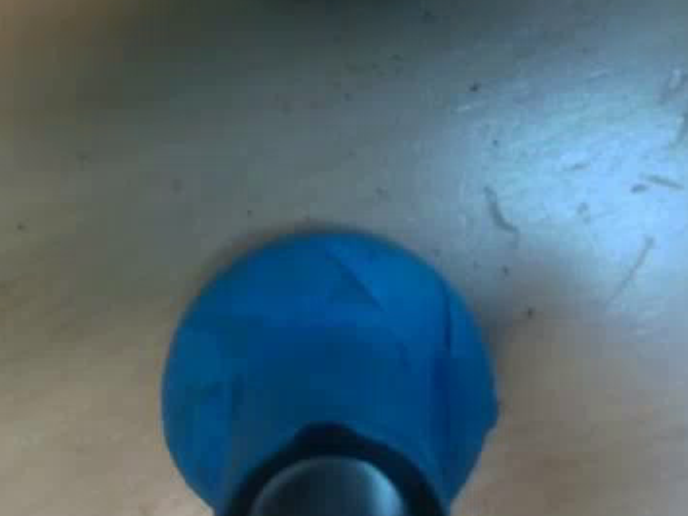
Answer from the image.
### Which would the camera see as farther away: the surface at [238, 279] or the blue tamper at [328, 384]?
The surface at [238, 279]

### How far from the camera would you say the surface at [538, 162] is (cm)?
18.5cm

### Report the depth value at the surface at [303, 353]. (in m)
0.152m

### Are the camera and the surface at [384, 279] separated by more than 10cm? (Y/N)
Y

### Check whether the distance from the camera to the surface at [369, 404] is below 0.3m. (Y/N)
Y

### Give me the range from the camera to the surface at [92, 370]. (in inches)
7.4in

